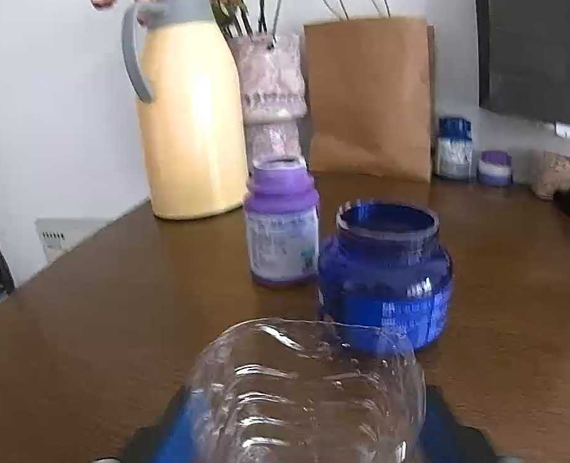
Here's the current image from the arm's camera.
<question>How far away from the viewer does the spot at pixel [220, 54] sit?</question>
<answer>44.5 centimeters.</answer>
<question>Say the depth of the spot at pixel [379, 82].</question>
<answer>56.6 centimeters.</answer>
<question>How far away does the spot at pixel [533, 313] sit from the point where this was shot?</question>
<answer>25.9 centimeters.</answer>
<question>Let me know the depth of the spot at pixel [514, 191].</question>
<answer>54.0 centimeters.</answer>
<question>How far from the camera would you say the spot at pixel [230, 319] is?</question>
<answer>28.5 centimeters.</answer>
<question>what is distance of the spot at pixel [422, 222] to the camera</question>
<answer>22.9 centimeters.</answer>
<question>In this picture, how far from the camera is the spot at pixel [393, 283]?</question>
<answer>20.8 centimeters.</answer>
<question>What's the distance between the spot at pixel [393, 283] and the spot at pixel [422, 222]?</question>
<answer>4.8 centimeters.</answer>
